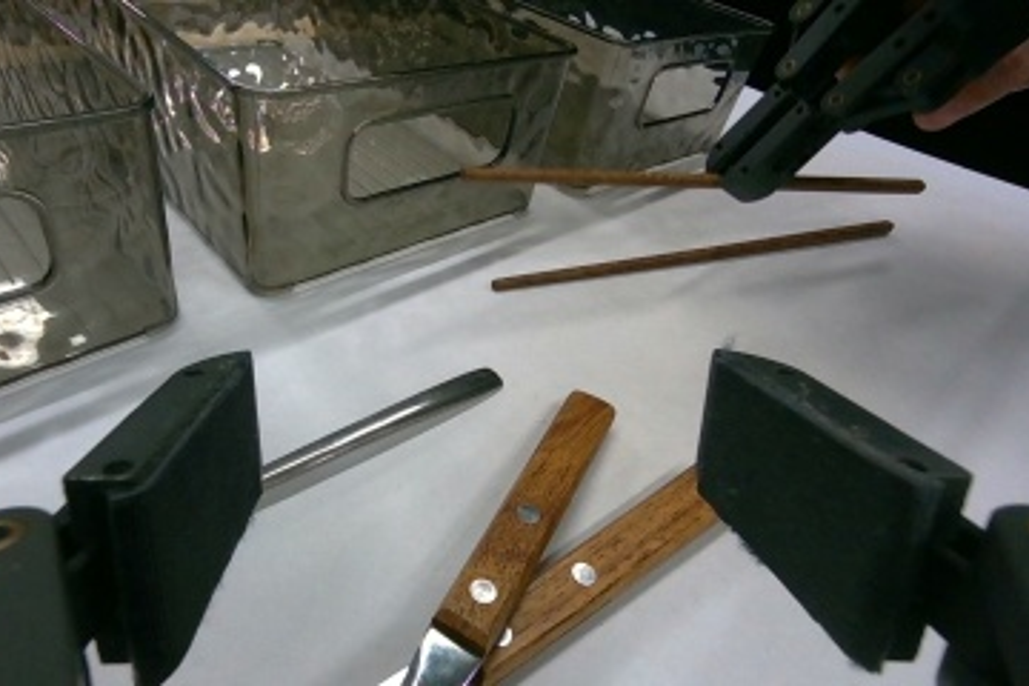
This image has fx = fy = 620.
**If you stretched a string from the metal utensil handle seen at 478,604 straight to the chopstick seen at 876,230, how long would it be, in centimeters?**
I'd say 34.1 cm.

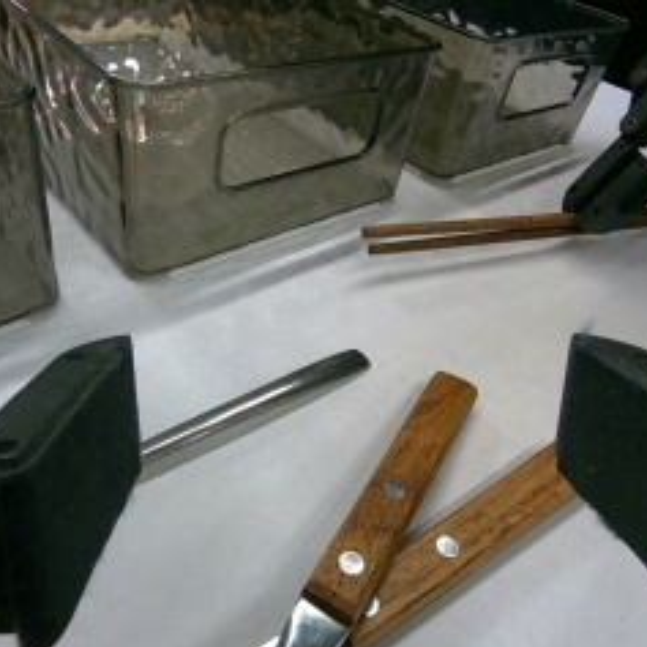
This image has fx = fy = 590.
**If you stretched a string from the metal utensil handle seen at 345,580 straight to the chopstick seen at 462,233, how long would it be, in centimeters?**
I'd say 18.9 cm.

